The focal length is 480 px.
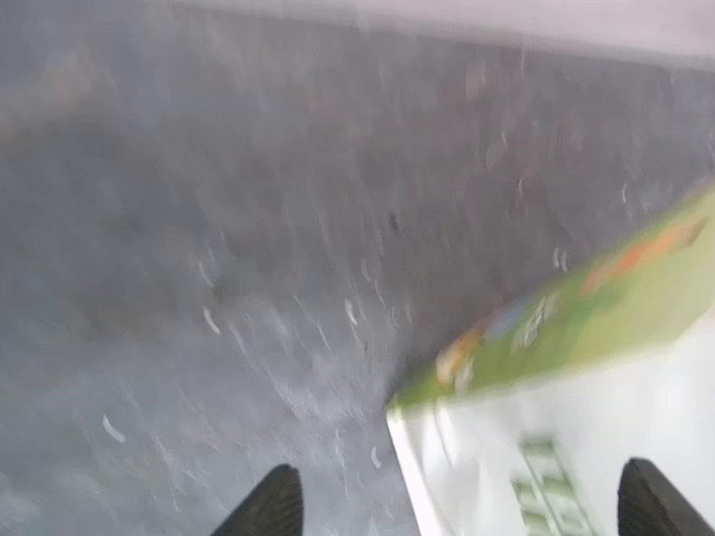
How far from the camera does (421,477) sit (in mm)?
254

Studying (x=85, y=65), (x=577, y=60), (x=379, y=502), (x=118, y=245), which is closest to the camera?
(x=379, y=502)

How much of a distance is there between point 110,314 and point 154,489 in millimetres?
81

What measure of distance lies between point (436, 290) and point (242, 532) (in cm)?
24.2

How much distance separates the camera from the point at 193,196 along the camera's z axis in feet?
0.988

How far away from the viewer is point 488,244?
33.6 centimetres

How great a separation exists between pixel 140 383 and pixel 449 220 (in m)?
0.199

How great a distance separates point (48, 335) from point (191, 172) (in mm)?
103

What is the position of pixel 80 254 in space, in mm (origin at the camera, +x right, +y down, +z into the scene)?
(-134, -9, 278)

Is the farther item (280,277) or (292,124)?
(292,124)

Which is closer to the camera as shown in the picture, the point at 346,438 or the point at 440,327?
the point at 346,438

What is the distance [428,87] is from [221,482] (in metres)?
0.285

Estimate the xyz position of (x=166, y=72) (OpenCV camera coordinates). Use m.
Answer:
(-0.115, -0.117, 0.326)

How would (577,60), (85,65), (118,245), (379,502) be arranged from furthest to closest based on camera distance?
(577,60), (85,65), (118,245), (379,502)

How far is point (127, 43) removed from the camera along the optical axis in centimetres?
32.7

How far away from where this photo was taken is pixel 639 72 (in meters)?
0.459

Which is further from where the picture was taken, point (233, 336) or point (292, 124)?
point (292, 124)

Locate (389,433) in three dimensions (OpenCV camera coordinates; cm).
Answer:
(2.1, 8.5, 27.6)

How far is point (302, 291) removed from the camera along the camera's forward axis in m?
0.295

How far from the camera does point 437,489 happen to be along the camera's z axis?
239 mm

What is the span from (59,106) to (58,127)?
0.043 feet

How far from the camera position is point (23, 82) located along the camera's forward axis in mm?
304

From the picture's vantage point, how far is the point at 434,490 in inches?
9.54
